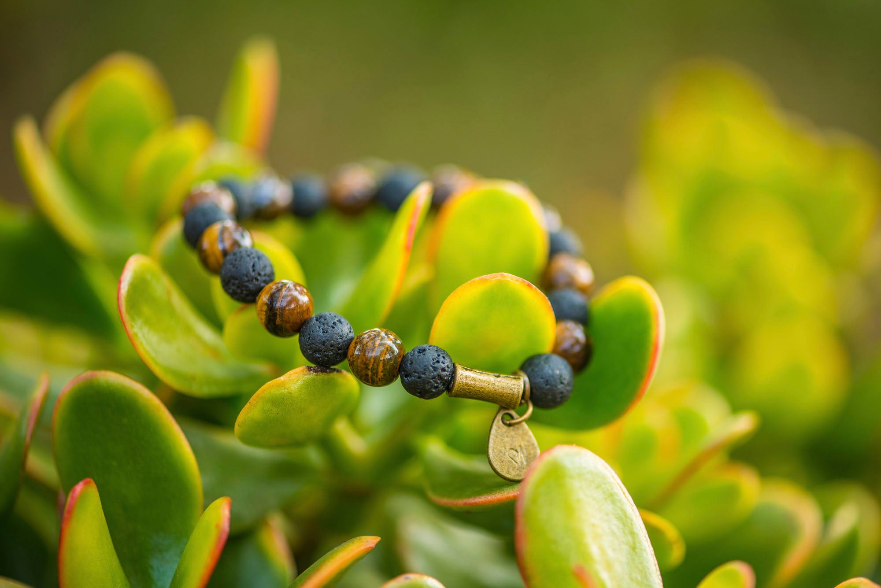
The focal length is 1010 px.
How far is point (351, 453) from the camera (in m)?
0.160
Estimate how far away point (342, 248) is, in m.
0.188
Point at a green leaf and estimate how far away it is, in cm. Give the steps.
Position in the image: (107, 121)
Endpoints: (79, 181), (139, 58)
Apparent span = sqrt((139 - 79)^2 + (181 - 58)^2) = 137 px
True span: about 2.6 cm
Distance = focal length * true span / apparent span = 1010 * 2.6 / 137 = 19.2 cm
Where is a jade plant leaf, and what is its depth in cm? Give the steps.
Position in the image: (615, 356)
Endpoints: (581, 428), (646, 283)
Apparent span = sqrt((646 - 581)^2 + (428 - 283)^2) = 159 px
True span: about 2.4 cm
Distance = focal length * true span / apparent span = 1010 * 2.4 / 159 = 15.2 cm
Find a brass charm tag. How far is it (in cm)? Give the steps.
Position in the image: (510, 446)
Endpoints: (505, 408), (514, 481)
Apparent span = sqrt((514 - 505)^2 + (481 - 408)^2) = 74 px
True span: about 1.0 cm
Distance = focal length * true span / apparent span = 1010 * 1.0 / 74 = 13.6 cm
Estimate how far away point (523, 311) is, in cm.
14.4
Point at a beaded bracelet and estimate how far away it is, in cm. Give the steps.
Position in the image: (382, 343)
Endpoints: (185, 202), (572, 386)
Apparent span = sqrt((572 - 185)^2 + (386 - 202)^2) = 429 px
True span: about 6.5 cm
Distance = focal length * true span / apparent span = 1010 * 6.5 / 429 = 15.3 cm
